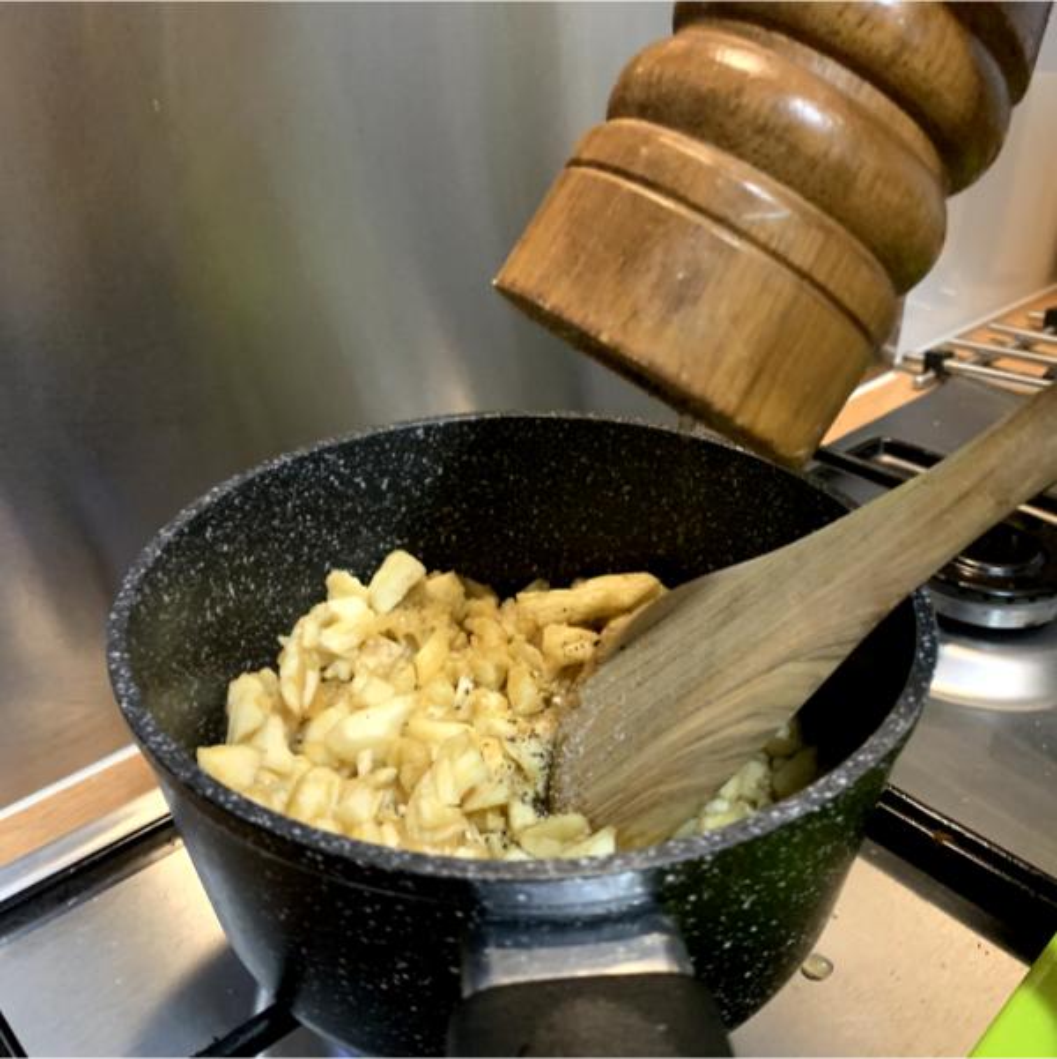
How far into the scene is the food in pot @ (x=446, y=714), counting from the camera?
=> 18.0 in
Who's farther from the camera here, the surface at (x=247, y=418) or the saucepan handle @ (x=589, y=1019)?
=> the surface at (x=247, y=418)
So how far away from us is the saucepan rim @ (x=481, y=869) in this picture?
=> 12.8 in
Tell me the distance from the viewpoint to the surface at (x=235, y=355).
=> 20.3 in
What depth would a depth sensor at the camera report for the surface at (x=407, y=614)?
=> 19.2 in
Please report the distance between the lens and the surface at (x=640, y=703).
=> 16.6 in
